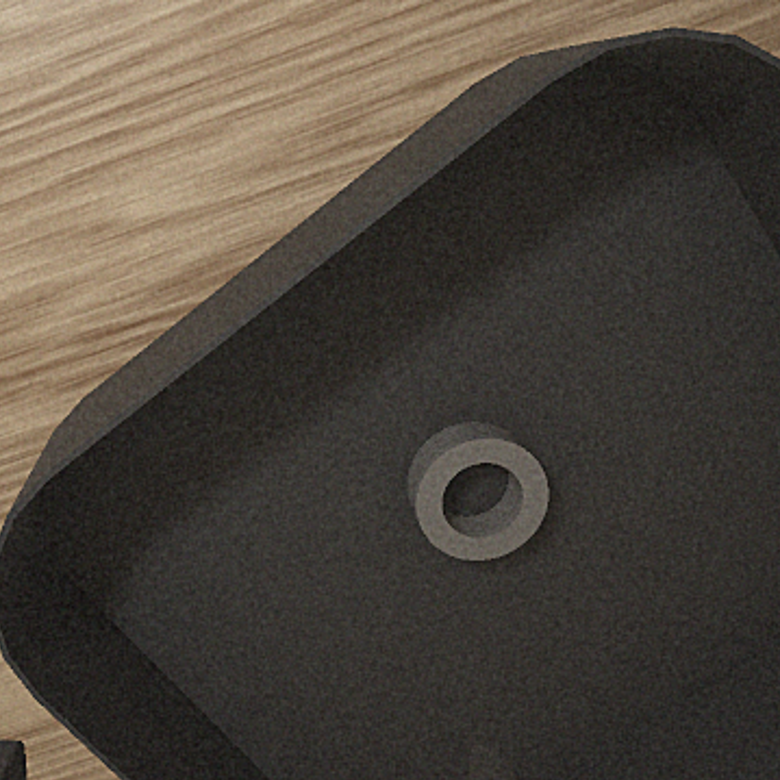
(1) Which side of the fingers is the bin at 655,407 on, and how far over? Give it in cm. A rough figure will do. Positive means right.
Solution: +16
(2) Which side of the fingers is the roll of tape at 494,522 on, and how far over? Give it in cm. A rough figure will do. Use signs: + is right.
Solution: +10
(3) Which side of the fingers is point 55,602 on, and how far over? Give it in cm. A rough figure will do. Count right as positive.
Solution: -8
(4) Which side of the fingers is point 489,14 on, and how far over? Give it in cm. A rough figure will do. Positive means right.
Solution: +8
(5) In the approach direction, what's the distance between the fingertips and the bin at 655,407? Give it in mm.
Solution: 205
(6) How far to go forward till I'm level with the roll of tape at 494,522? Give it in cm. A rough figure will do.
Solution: 19
